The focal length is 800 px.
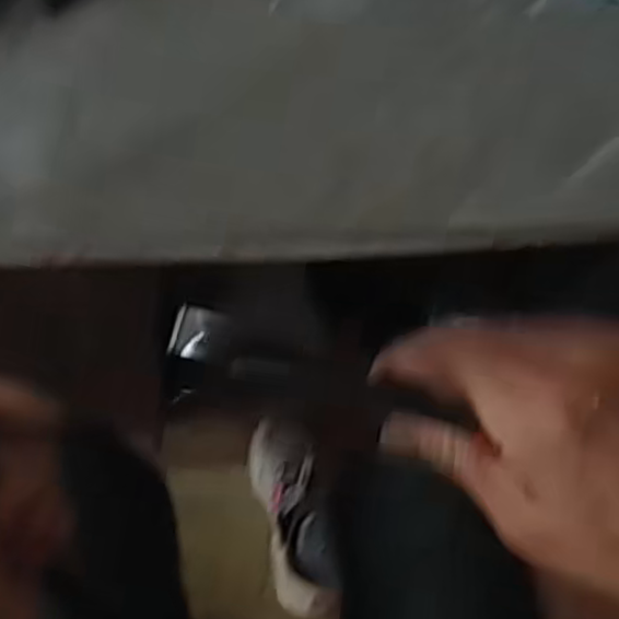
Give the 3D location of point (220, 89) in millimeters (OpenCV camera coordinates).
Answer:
(-41, -94, 369)

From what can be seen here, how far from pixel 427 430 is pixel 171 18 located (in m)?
0.227

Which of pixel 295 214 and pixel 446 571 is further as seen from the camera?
pixel 446 571

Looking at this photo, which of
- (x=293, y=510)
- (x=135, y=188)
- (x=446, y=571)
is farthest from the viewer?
(x=293, y=510)

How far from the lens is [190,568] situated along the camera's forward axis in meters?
1.024

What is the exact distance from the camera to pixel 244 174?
0.366 metres

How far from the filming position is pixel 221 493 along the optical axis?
105.9 cm

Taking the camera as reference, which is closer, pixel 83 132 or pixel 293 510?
pixel 83 132

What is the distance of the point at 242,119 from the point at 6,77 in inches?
4.32

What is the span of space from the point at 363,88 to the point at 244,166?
2.59 inches

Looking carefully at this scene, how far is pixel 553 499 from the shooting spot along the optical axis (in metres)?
0.254

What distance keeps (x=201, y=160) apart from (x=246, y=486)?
0.773 meters

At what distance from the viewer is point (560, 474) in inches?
9.87

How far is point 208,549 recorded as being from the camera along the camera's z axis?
1040 millimetres

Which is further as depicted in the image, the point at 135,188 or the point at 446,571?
the point at 446,571

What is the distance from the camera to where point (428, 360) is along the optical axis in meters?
0.278

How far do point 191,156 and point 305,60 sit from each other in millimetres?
69

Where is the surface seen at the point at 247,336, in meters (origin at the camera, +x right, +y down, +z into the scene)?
(-0.085, 0.038, 1.075)

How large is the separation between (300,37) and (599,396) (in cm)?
21.8

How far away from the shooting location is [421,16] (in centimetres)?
42.4

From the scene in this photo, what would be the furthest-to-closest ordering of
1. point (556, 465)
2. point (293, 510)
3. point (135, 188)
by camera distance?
point (293, 510), point (135, 188), point (556, 465)

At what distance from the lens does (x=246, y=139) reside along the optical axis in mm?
368

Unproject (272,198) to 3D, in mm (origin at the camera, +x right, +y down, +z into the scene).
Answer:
(-18, -47, 370)
